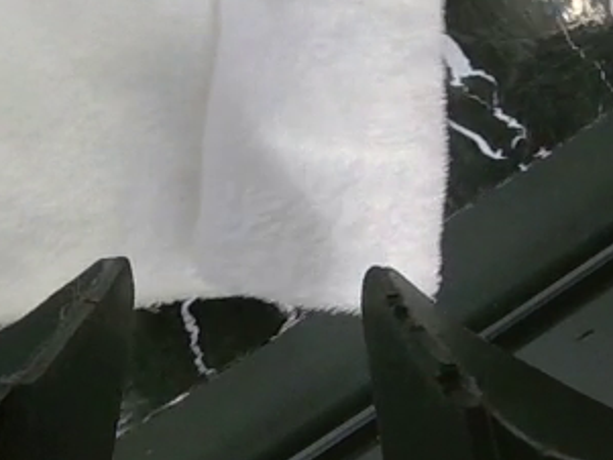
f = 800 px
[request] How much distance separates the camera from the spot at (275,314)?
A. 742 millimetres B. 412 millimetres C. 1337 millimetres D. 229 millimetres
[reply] D
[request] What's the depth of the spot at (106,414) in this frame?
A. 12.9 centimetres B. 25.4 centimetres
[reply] A
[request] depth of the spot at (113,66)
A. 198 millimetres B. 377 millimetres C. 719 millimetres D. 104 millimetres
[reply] A
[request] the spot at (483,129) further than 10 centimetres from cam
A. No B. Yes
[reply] B
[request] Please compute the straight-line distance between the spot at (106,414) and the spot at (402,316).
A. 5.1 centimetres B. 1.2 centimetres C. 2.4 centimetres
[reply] A
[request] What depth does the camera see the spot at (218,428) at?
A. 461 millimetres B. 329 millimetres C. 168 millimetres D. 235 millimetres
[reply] D
